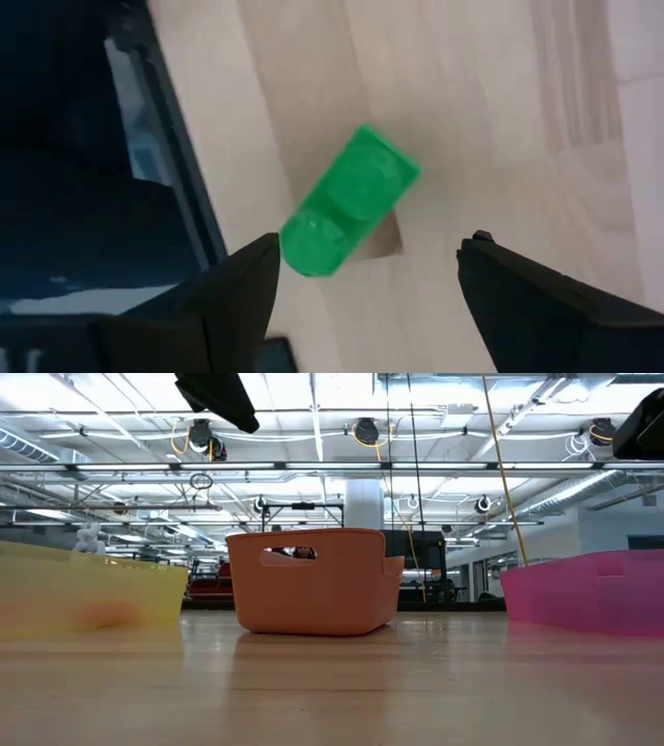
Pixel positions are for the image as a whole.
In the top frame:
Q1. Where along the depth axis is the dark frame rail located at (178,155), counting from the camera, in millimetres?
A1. 175

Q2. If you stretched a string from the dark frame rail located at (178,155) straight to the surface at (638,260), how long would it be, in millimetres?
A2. 215

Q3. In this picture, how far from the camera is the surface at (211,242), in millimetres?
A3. 183

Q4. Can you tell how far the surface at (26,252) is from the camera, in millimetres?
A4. 205

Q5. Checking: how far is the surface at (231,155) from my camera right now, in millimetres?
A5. 168

